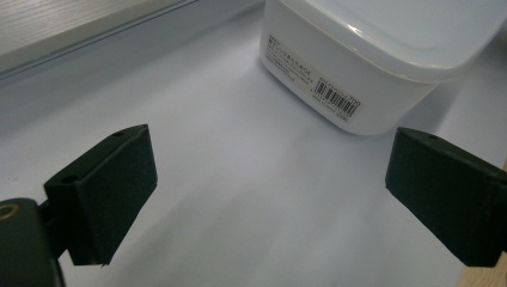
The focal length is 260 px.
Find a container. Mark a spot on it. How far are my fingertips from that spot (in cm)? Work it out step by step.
Where the fingertips would meet: at (276, 148), depth ≈ 11.2 cm
Container: at (359, 66), depth ≈ 12.2 cm
Ahead = object depth − fingertip depth = 12.2 − 11.2 = 1.0 cm
Right of the fingertips ≈ 4.0 cm
Down from the fingertips ≈ -3.8 cm
Straight-line distance = √(ahead² + right² + down²) = √(1.0² + 4.0² + (-3.8)²) = 5.6 cm
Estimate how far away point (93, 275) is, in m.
0.109
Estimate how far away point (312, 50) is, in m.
0.136
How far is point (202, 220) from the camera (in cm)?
12.7
